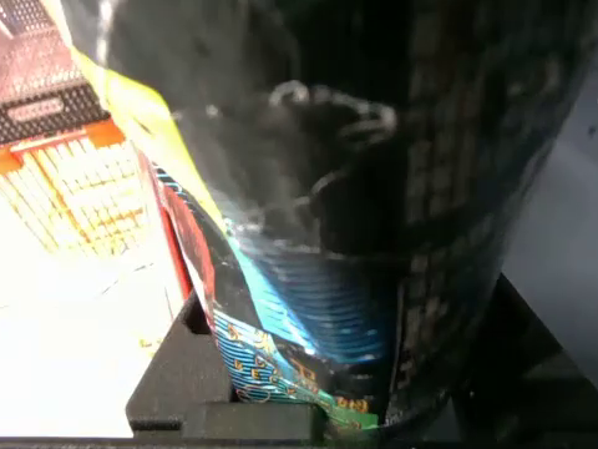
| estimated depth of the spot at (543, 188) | 290 mm |
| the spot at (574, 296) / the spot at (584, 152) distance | 116 mm |
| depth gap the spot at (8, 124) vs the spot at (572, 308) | 402 mm |
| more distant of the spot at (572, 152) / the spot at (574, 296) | The spot at (572, 152) |
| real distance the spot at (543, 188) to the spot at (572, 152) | 36 mm |
